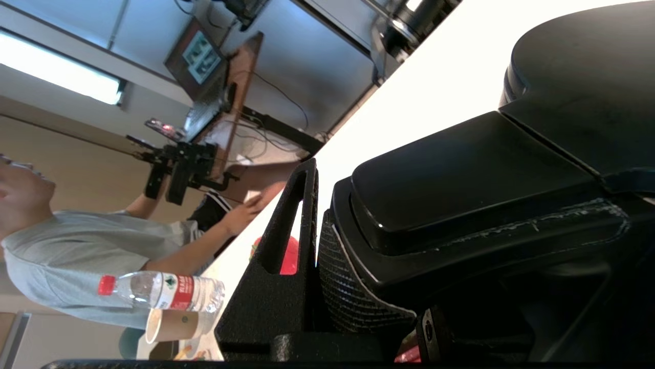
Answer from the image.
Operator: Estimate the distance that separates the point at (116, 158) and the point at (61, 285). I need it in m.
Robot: 2.40 meters
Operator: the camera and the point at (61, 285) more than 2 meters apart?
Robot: no
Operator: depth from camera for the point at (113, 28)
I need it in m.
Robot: 1.38 meters
